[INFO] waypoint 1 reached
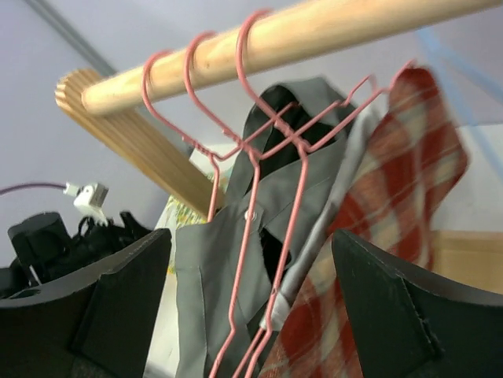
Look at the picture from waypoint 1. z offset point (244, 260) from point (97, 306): 0.221 m
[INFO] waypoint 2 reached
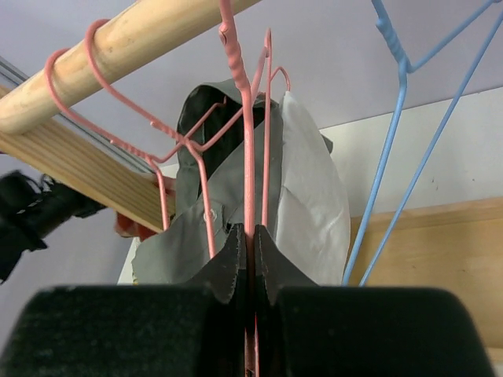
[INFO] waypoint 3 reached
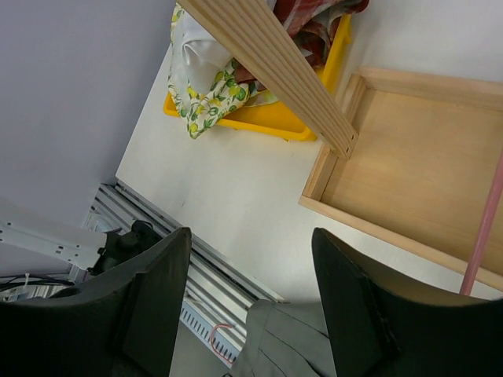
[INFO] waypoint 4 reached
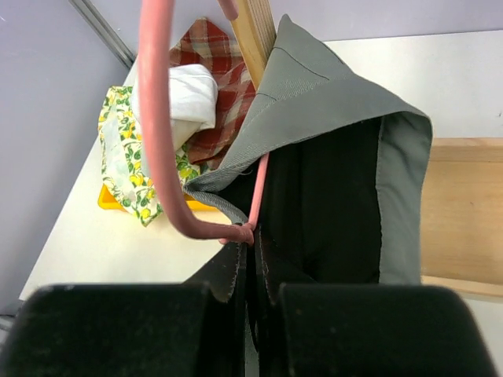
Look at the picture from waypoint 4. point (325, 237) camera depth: 0.178 m
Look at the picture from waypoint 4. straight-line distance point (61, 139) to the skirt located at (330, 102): 0.769 m
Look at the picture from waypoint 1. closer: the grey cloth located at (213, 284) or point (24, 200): the grey cloth located at (213, 284)
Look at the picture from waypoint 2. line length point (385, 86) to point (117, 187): 0.589 m
